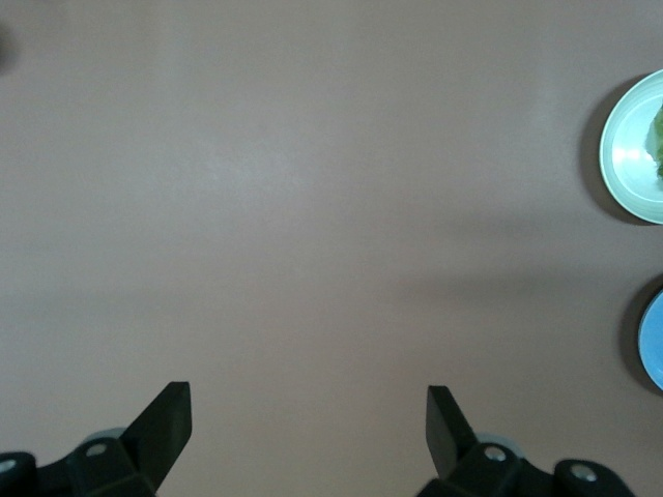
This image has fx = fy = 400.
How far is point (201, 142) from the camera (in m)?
0.566
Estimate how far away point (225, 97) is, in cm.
55.5
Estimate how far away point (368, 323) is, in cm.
58.3
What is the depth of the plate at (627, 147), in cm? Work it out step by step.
Real size ≈ 15.4 cm
Edges: (630, 89), (630, 211)
Size in pixels = 211 − 89 = 122 px
Depth = focal length × real size / size in pixels = 400 × 15.4 / 122 = 50.5 cm
